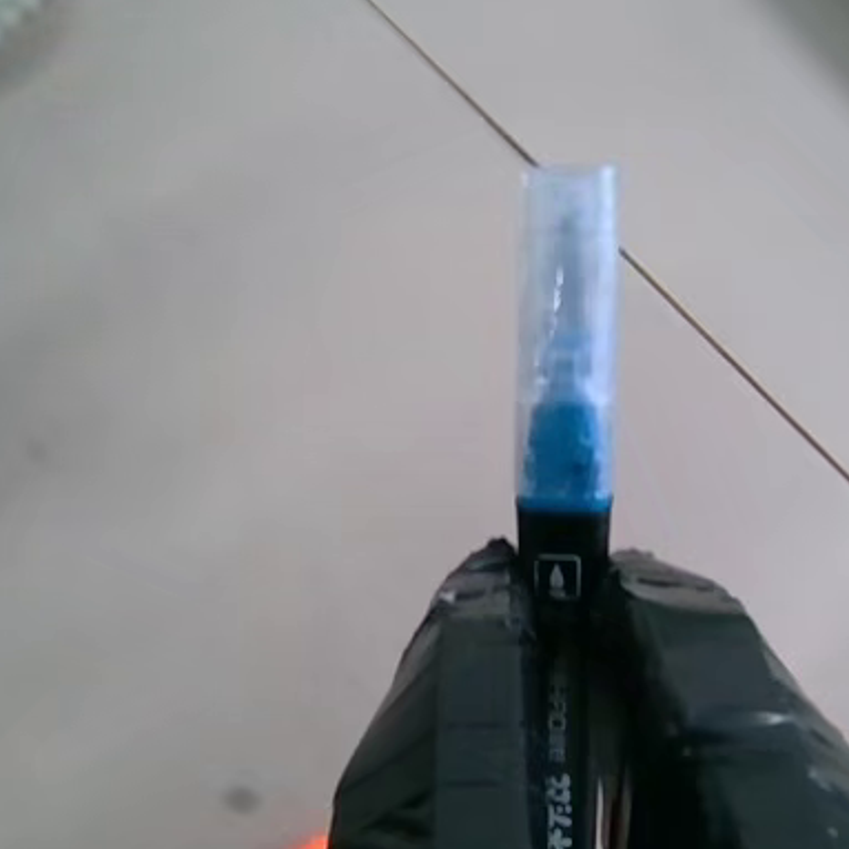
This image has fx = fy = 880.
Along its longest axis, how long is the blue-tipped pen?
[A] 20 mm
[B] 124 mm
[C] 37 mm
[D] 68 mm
C
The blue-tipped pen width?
10 mm
